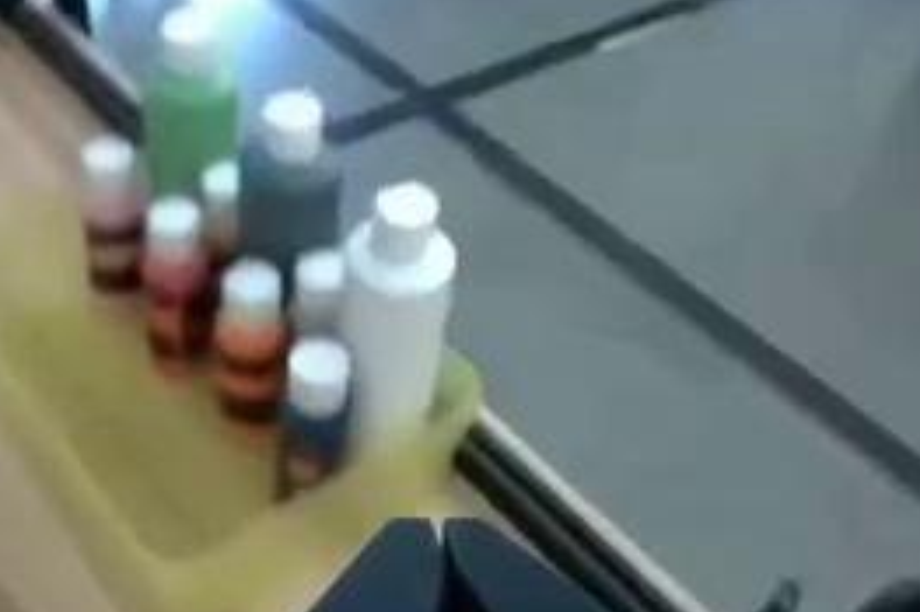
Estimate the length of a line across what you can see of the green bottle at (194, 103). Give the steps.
Real span ≈ 4.6 cm
Opposite edges: (145, 103), (236, 103)
Apparent span = 236 − 145 = 91 px
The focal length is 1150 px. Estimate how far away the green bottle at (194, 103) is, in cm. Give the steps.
Distance from the camera = focal length × real span ÷ apparent span = 1150 × 4.6 ÷ 91 = 58.1 cm
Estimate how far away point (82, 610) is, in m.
0.522
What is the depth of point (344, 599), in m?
0.086
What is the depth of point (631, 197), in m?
2.176
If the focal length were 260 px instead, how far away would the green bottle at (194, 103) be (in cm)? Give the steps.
Distance from the camera = focal length × real span ÷ apparent span = 260 × 4.6 ÷ 91 = 13.1 cm
